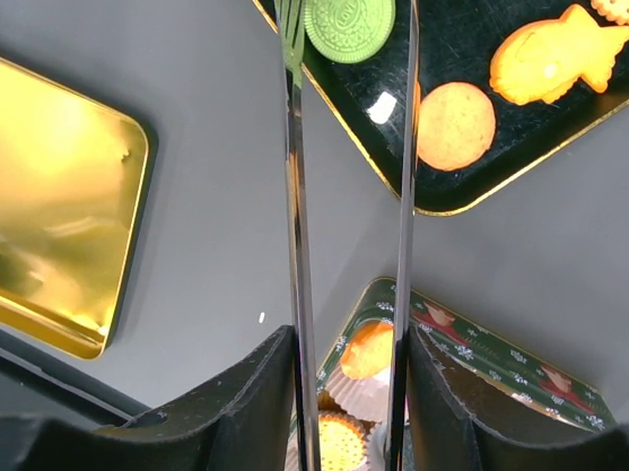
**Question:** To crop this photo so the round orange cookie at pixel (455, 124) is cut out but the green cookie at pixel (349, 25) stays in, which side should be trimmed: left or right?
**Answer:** right

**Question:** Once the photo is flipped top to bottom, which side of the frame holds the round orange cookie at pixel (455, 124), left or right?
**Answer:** right

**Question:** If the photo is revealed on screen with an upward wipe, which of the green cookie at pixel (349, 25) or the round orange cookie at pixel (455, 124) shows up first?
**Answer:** the round orange cookie

